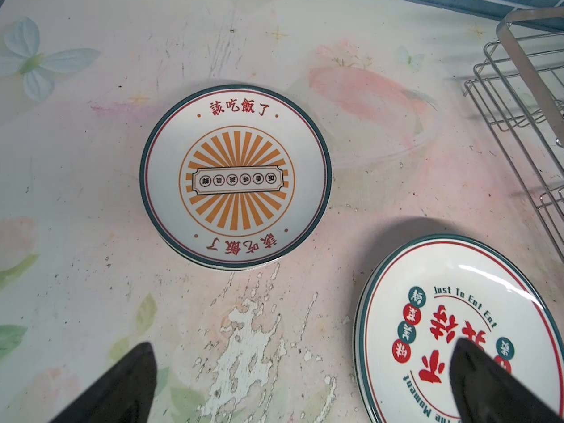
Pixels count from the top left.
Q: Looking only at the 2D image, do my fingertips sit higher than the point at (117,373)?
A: Yes.
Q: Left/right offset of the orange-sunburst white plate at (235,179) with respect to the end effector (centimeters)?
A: Something like 6.3 cm to the left.
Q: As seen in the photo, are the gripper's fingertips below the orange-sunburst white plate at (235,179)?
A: Yes.
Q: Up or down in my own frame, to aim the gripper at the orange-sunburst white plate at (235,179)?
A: You'd move down.
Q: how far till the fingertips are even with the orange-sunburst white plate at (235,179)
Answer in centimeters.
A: The orange-sunburst white plate at (235,179): 20.8 cm.
